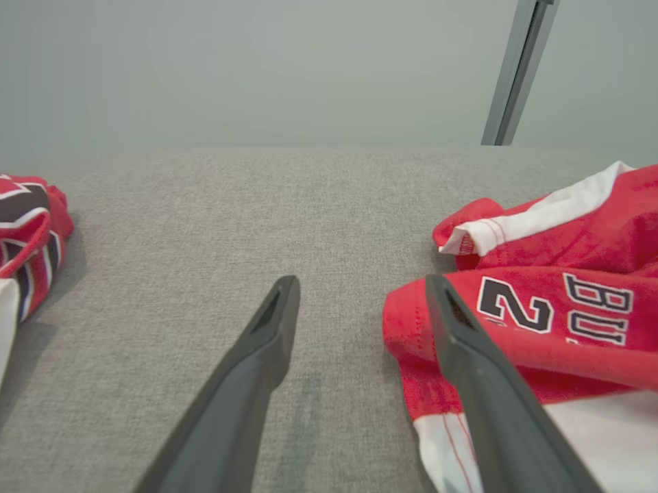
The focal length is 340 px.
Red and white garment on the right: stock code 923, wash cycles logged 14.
Which has more distance from the camera: the spot at pixel [240, 214] or the point at [618, 321]? Return JSON.
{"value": "spot at pixel [240, 214]"}
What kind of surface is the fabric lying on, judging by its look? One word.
Table
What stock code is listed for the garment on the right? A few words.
Stock code 923
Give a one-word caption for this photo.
Jerseys
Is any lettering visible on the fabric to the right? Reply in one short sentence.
Yes, there are letters printed on it.
